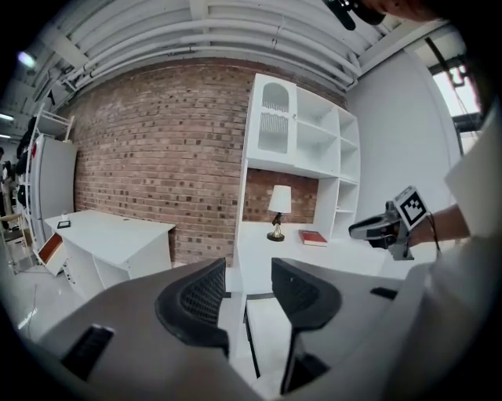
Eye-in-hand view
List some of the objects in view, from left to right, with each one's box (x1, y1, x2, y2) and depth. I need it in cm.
- white desk: [238, 222, 387, 294], 62.6 cm
- white shelf cabinet: [239, 74, 360, 241], 66.5 cm
- white table lamp: [267, 186, 291, 242], 75.6 cm
- red book: [299, 230, 328, 247], 81.4 cm

